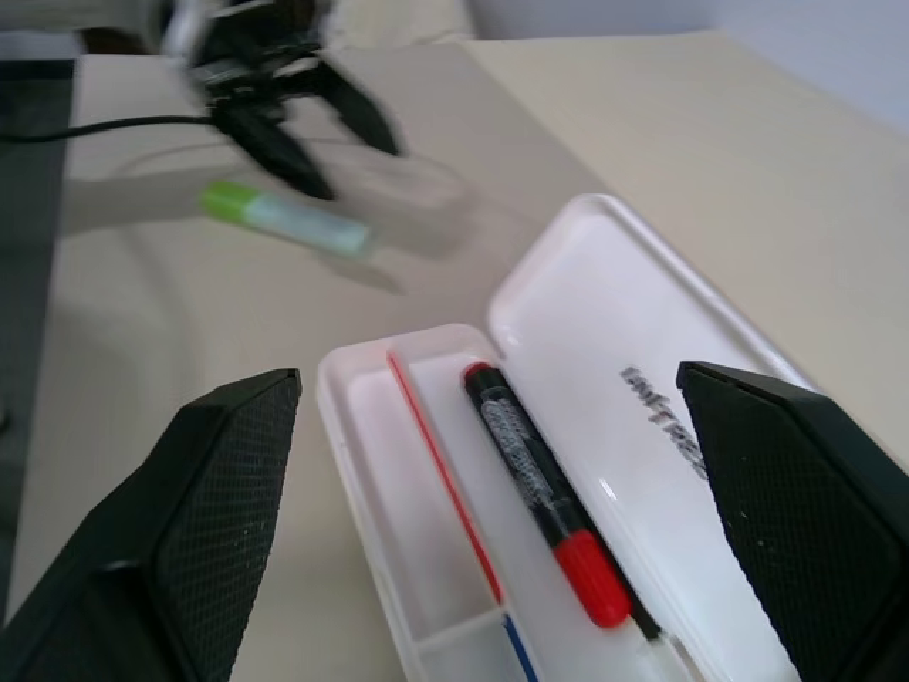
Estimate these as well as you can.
1. Before I do anything, I need to know how wide the red marker at pixel (547, 493) is.
1.9cm
2. Before I do anything, I need to know how wide the lime-green marker at pixel (232, 202) is.
2.1cm
3. Estimate the actual length of the red marker at pixel (547, 493).
[A] 17.7cm [B] 26.3cm [C] 11.9cm
[C] 11.9cm
4. How long is the lime-green marker at pixel (232, 202) in actual size?
[A] 10.2cm [B] 5.2cm
[A] 10.2cm
5. How far into the scene is the red marker at pixel (547, 493), counting from the camera?
[A] 11.7cm [B] 22.1cm [C] 6.2cm [D] 41.7cm
[B] 22.1cm
